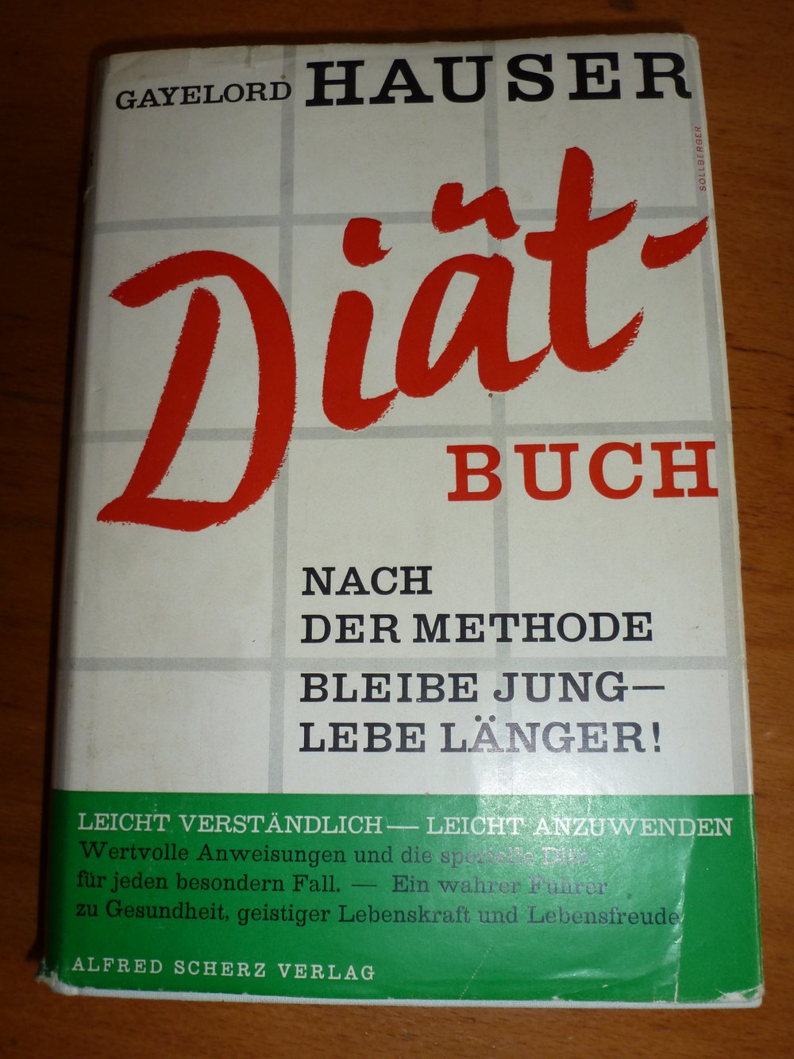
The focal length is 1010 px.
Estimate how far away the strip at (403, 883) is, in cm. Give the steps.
Edges: (49, 896), (757, 901)
True size ≈ 14.2 cm
Size in the image = √((757 - 49)² + (901 - 896)²) = 708 px
Depth = focal length × true size / size in the image = 1010 × 14.2 / 708 = 20.3 cm
